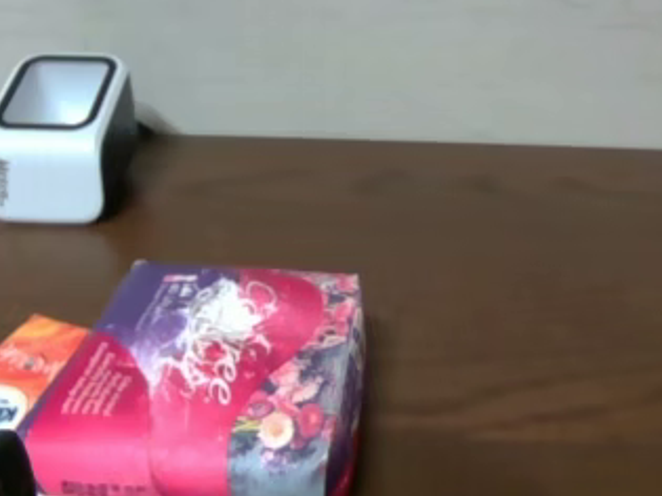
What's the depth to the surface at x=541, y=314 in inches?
approximately 15 inches
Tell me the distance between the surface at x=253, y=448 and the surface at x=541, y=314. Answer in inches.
approximately 8 inches
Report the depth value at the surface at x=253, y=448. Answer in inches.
approximately 9 inches
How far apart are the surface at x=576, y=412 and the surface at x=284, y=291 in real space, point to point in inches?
approximately 6 inches
